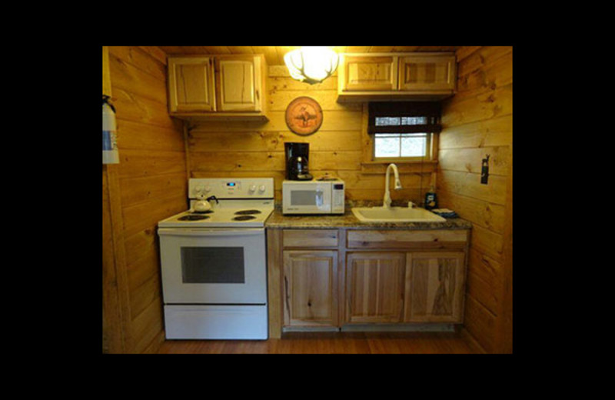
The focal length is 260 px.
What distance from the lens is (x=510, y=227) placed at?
1.45 metres

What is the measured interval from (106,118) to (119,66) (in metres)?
0.50

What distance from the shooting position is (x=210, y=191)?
235 centimetres

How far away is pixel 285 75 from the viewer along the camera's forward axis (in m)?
2.29

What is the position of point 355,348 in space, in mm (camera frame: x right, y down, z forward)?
(340, 1051, 1858)

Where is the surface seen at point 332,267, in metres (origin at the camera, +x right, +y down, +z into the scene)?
(0.18, 0.48, 1.88)

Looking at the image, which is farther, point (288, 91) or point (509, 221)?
point (288, 91)

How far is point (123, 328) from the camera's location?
1.50 m

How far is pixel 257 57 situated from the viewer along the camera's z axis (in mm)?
2006

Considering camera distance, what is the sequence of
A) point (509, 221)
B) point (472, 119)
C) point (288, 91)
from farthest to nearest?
point (288, 91) > point (472, 119) > point (509, 221)

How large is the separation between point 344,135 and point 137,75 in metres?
1.58

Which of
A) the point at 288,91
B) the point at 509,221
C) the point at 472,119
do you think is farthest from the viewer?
the point at 288,91

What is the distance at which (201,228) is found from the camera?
6.01ft

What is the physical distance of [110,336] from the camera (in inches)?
55.6

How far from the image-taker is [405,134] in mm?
2369

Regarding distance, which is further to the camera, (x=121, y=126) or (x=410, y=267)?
(x=410, y=267)

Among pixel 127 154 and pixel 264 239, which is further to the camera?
pixel 264 239

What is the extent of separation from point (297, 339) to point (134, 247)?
1281 millimetres

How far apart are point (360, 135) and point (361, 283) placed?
1265 millimetres

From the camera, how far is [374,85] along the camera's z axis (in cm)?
202

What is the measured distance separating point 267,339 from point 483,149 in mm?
1964

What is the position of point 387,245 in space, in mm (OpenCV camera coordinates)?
(568, 323, 1857)

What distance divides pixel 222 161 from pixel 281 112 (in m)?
0.70
